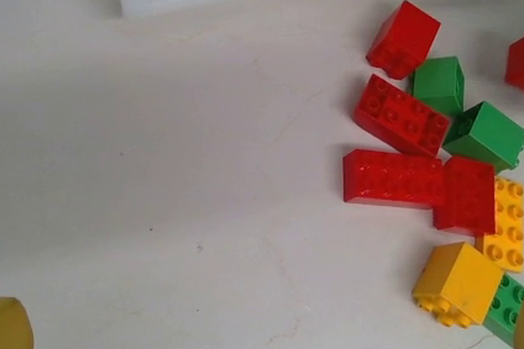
> the red plastic brick located at (x=377, y=178), width
0.033 m.
> Looking at this picture, how long is the red plastic brick located at (x=377, y=178)?
0.066 m.
> Work out how far the red plastic brick located at (x=377, y=178) is from the camera's viewpoint.
0.306 m.
